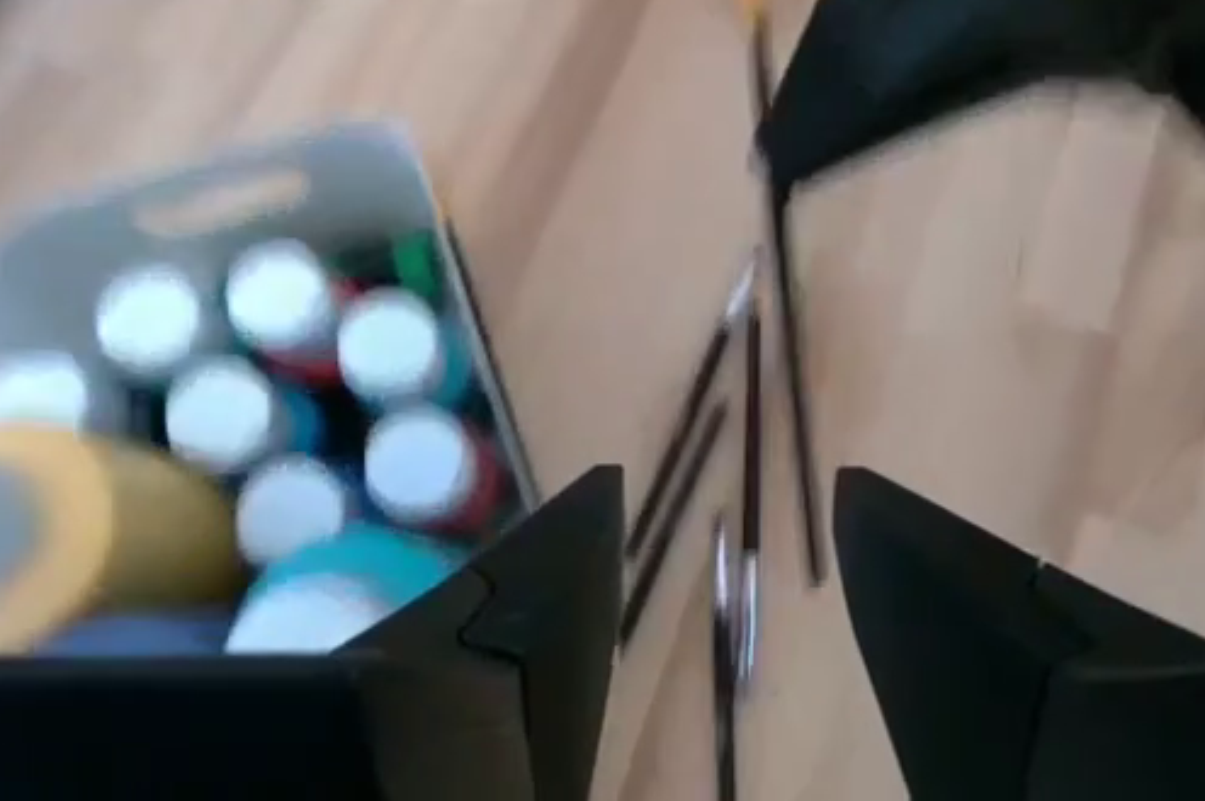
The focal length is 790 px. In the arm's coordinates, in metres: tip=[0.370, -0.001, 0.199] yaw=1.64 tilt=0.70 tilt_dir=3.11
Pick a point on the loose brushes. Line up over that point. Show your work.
Loose brushes: pixel (754, 450)
Where the gripper would land: (647, 602)
Offset right in the picture ≈ 0.042 m
Offset up in the picture ≈ 0.059 m
Picture right, in the arm's axes = (cos(yaw), sin(yaw)) = (cos(1.64), sin(1.64)) = (-0.069, 0.998)
Picture up, in the arm's axes = (-sin(yaw), cos(yaw)) = (-0.998, -0.069)
Move = offset right * picture right + offset up * picture up = 0.042 * (-0.069, 0.998) + 0.059 * (-0.998, -0.069) = (-0.062, 0.038) m
Target = tip + move = (0.370, -0.001) + (-0.062, 0.038) = (0.308, 0.037) m
Distance to move = sqrt((-0.062)^2 + 0.038^2) = 0.073 m
Already lined up (within 0.02 m)? 0.073 >= 0.02, so no
